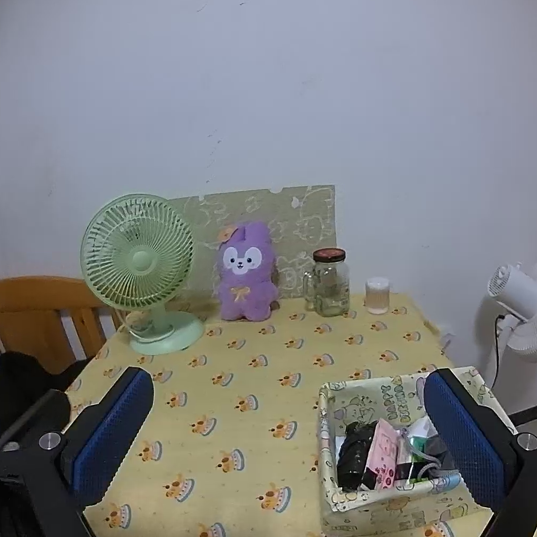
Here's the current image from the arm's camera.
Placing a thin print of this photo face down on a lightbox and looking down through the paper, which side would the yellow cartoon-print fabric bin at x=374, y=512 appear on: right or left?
left

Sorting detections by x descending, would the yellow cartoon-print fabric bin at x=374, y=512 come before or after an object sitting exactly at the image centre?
before

